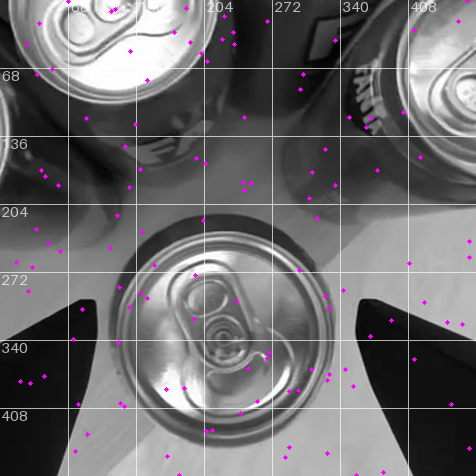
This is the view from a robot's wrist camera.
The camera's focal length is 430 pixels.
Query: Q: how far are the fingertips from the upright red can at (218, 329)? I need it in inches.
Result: 0.6in.
